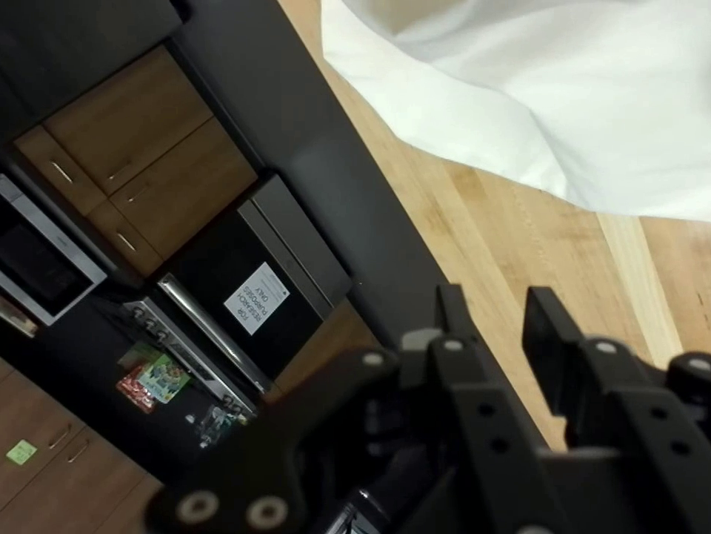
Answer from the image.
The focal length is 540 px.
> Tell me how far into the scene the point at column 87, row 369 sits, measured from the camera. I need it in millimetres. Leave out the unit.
2623
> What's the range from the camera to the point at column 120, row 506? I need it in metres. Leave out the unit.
2.637
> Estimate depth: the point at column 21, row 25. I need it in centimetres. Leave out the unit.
188.2
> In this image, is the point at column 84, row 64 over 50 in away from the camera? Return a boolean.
True
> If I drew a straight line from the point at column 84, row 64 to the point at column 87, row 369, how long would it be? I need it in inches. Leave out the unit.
53.7
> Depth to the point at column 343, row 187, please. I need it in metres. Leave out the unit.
2.385
